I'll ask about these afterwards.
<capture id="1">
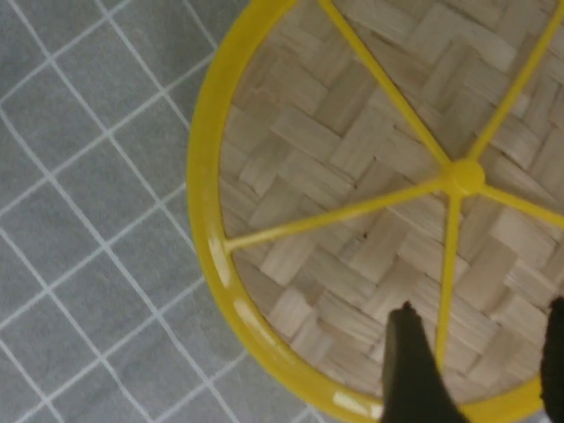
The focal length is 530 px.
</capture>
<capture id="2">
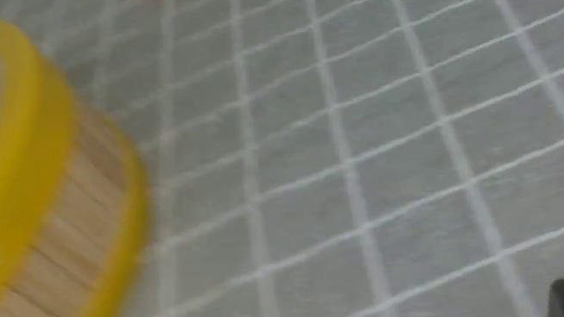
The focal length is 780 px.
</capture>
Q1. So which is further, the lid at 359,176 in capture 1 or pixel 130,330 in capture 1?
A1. Pixel 130,330 in capture 1.

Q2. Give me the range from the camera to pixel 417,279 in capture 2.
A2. Estimated at 11.6 inches.

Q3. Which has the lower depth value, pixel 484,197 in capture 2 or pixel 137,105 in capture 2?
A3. Pretty sure it's pixel 484,197 in capture 2.

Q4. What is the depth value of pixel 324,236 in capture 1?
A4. Somewhere near 9.1 inches.

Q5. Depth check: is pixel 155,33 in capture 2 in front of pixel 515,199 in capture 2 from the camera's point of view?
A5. no

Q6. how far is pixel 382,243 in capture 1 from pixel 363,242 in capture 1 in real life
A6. Close to 0.3 inches.

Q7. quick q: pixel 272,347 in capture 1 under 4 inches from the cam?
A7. no

